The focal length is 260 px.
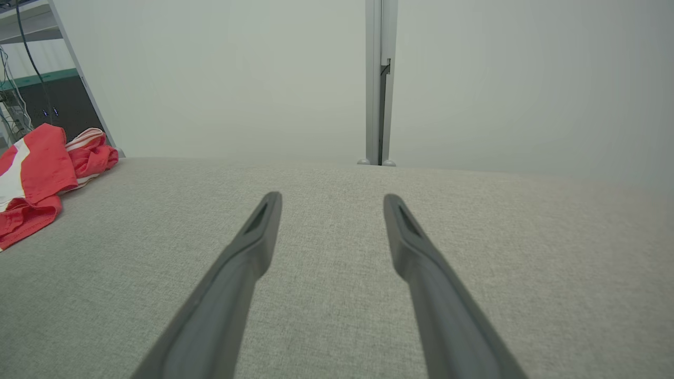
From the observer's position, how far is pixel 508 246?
24.4cm

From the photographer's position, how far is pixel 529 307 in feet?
0.621

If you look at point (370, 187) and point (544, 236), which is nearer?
point (544, 236)

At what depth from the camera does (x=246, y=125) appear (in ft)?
2.558

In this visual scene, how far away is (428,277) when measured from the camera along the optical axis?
7.1cm

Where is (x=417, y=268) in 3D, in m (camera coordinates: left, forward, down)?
(-0.024, 0.075, 0.024)

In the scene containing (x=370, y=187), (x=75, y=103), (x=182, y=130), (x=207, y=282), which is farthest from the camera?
(x=75, y=103)

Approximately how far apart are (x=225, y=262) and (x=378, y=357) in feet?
0.474

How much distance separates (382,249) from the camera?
0.812 feet

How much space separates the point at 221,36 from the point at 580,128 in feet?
2.940

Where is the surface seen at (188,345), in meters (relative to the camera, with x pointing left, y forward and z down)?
(0.032, 0.054, 0.034)

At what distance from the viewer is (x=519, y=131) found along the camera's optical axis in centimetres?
59.4

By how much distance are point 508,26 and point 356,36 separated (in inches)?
12.43

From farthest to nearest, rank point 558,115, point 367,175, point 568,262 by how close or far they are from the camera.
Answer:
1. point 558,115
2. point 367,175
3. point 568,262

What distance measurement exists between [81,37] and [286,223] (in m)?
1.057

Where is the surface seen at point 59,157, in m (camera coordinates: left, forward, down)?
(0.443, 0.391, -0.047)

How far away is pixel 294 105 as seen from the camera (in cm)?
70.7

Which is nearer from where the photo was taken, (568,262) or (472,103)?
(568,262)

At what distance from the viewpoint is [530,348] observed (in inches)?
6.49

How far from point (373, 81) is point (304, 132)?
237mm

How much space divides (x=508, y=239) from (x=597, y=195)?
0.182m

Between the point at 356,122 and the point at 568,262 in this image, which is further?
the point at 356,122

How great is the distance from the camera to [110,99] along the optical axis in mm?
877
